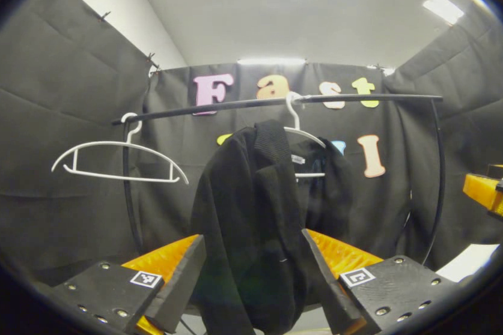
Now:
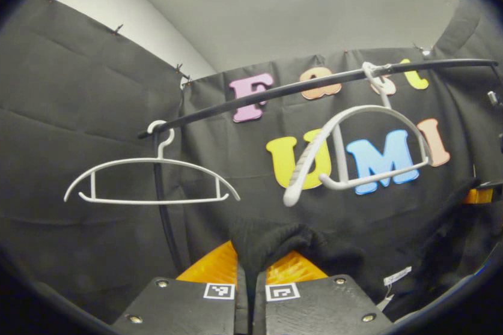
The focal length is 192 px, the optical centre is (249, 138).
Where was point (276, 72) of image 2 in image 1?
[237, 74]
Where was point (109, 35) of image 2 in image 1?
[96, 20]
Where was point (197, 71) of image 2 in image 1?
[167, 61]
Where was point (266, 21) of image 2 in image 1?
[244, 21]
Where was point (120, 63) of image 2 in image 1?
[100, 49]
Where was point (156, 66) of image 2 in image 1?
[131, 54]
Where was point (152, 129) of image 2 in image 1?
[125, 120]
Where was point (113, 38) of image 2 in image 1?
[99, 24]
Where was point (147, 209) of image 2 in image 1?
[108, 185]
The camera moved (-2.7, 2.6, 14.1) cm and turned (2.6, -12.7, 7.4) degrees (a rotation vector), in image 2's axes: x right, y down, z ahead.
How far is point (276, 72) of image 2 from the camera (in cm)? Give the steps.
Same point in image 1: (237, 74)
Lens distortion: too large to triangulate
Depth ≈ 120.1 cm
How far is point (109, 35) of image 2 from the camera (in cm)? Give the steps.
Same point in image 1: (96, 20)
Lens distortion: too large to triangulate
Depth ≈ 76.7 cm
